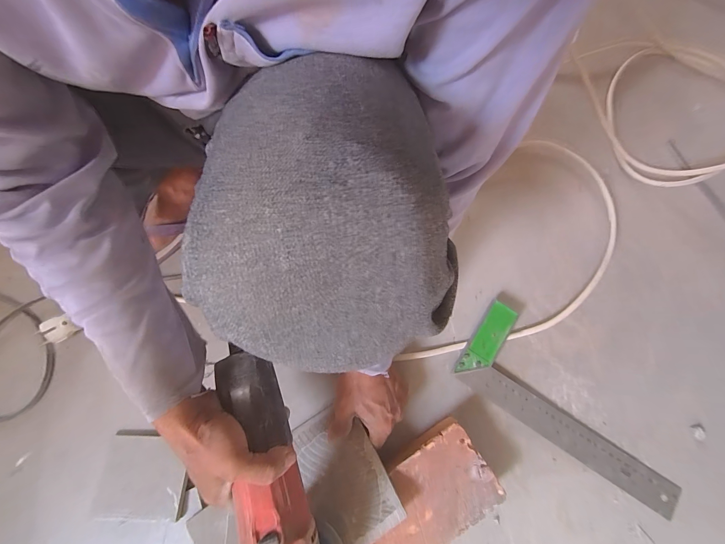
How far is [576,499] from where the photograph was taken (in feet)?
1.31

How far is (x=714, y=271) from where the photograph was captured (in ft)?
1.61

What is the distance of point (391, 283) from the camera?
0.363 feet

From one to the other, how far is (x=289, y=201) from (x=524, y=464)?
0.47 meters

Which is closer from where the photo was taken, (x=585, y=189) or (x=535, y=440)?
(x=535, y=440)

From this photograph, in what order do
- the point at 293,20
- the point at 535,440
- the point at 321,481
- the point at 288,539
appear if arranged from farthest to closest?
the point at 535,440 > the point at 321,481 > the point at 288,539 > the point at 293,20

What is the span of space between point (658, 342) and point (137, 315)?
0.65 m

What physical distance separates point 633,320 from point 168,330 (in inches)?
24.06

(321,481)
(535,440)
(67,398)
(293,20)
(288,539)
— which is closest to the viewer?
(293,20)

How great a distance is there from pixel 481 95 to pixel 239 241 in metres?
0.18

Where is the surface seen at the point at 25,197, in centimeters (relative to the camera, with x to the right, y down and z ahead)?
(-24.0, -5.3, 22.7)

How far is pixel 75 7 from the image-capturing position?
14.9 centimetres

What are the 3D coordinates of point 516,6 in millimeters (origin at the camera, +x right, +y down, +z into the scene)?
(75, -129, 155)

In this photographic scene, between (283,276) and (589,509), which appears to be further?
(589,509)

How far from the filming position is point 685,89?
1.849ft

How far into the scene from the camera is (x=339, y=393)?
15.16 inches

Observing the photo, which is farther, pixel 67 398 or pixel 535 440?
pixel 67 398

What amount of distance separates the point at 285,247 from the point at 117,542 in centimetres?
52.5

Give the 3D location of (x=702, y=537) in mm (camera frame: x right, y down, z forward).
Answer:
(406, 318, 379)

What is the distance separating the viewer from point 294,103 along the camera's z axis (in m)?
0.12

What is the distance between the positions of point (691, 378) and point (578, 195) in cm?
29.6

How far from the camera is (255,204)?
0.322 ft

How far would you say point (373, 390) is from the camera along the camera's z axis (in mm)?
375
